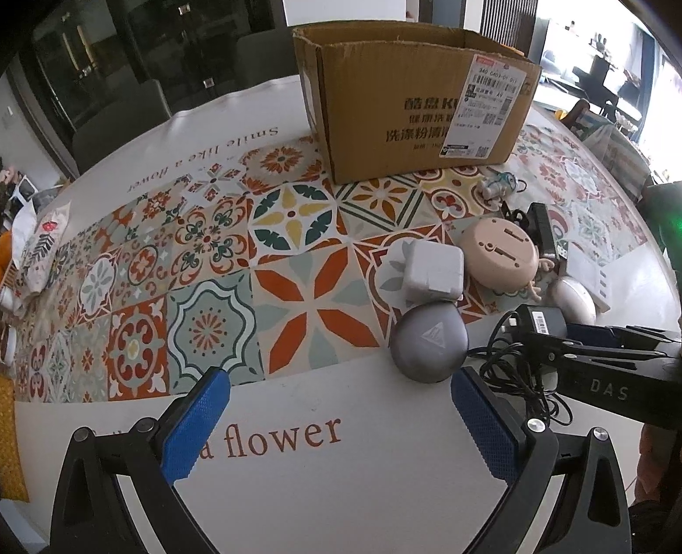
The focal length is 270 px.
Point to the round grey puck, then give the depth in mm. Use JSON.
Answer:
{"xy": [429, 343], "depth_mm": 156}

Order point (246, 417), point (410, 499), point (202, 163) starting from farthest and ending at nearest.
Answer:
point (202, 163), point (246, 417), point (410, 499)

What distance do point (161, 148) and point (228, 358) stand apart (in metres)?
0.42

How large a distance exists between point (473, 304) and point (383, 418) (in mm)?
110

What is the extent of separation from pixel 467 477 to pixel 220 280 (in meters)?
0.25

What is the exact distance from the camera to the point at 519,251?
174mm

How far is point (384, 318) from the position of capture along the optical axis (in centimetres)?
19.3

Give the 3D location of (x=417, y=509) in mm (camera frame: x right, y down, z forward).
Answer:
(52, 155, 125)

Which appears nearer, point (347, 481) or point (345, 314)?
point (347, 481)

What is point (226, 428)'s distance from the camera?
0.16m

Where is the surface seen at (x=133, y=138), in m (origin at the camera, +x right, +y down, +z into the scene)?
(-0.515, -0.356, 0.454)

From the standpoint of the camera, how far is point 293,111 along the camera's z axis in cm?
36.1

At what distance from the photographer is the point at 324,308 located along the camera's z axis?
7.87 inches

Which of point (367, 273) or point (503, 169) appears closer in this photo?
point (367, 273)

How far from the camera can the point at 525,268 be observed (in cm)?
16.6

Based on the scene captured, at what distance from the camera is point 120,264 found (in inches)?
9.52

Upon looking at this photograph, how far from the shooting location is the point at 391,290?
8.04 inches

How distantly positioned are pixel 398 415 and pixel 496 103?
0.29m
